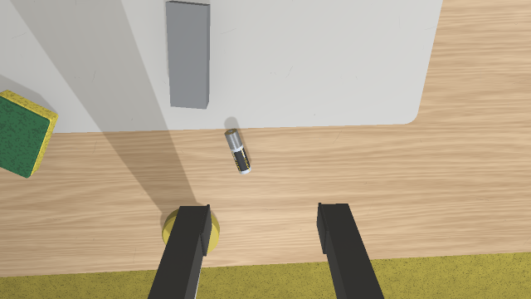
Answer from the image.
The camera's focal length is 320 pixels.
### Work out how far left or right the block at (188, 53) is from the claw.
3.3in left

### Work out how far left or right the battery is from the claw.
1.3in left

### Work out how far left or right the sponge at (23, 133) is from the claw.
12.0in left

